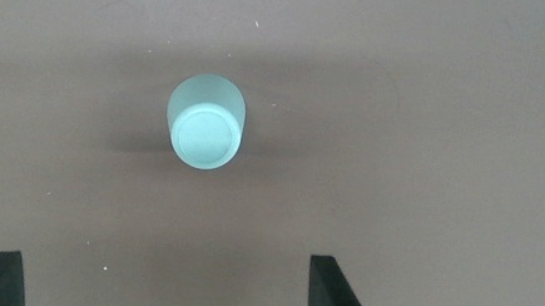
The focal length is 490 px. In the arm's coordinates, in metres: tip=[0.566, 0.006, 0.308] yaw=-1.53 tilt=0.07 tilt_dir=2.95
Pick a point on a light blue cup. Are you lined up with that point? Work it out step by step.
Light blue cup: at (207, 105)
Spot straight below the gripper: (191, 112)
Error right in the picture ~ 0.013 m
Error up in the picture ~ 0.004 m
Picture right, in the arm's axes = (cos(yaw), sin(yaw)) = (cos(-1.53), sin(-1.53)) = (0.041, -0.999)
Picture up, in the arm's axes = (-sin(yaw), cos(yaw)) = (0.999, 0.041)
Move = error right * picture right + error up * picture up = 0.013 * (0.041, -0.999) + 0.004 * (0.999, 0.041) = (0.005, -0.013) m
New position = tip + move = (0.566, 0.006) + (0.005, -0.013) = (0.571, -0.007) m
Length of the move = sqrt(0.005**2 + (-0.013)**2) = 0.014 m
Lined up (within 0.02 m)? 0.014 < 0.02, so yes
